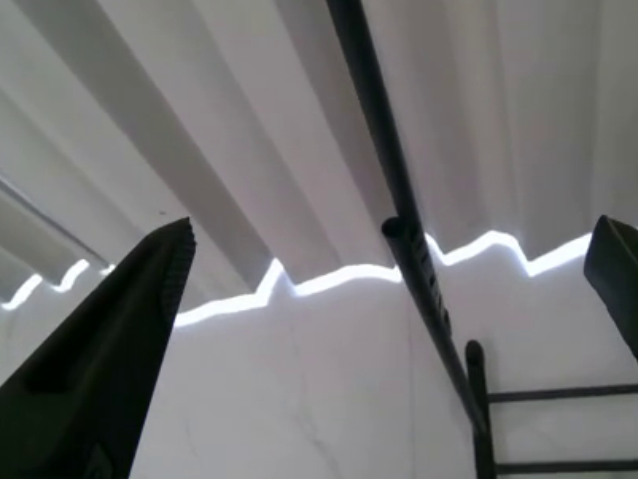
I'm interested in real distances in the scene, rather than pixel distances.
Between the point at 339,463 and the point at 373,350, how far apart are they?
0.255 m

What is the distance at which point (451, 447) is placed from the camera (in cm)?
102.8

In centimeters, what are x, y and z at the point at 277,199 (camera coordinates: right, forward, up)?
(-9.1, 114.7, 8.7)

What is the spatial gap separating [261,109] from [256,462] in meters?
0.750

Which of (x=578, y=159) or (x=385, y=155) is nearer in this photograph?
(x=385, y=155)

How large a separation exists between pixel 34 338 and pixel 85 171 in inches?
28.01

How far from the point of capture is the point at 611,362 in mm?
1016

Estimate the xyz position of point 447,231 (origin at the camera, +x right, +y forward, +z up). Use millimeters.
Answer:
(304, 1215, 19)

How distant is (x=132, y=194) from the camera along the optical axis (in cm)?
112.9

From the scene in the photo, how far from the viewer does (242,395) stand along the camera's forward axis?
4.042 ft

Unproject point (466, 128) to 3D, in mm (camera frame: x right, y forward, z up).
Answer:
(281, 979, 213)

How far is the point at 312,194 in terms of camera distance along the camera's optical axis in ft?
3.723

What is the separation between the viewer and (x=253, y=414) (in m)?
1.199

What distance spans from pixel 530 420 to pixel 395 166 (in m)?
0.841

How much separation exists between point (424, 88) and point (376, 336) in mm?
578

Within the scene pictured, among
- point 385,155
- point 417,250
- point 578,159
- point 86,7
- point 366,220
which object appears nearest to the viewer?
point 385,155

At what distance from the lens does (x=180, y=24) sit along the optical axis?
808 millimetres

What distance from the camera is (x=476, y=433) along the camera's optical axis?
0.985 meters

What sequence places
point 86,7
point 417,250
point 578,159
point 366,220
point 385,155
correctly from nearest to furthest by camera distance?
point 385,155, point 417,250, point 86,7, point 578,159, point 366,220

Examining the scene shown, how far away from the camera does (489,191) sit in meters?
1.095

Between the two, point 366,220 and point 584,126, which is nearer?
point 584,126

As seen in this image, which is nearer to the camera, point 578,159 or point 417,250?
point 417,250

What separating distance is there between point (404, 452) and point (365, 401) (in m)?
0.139
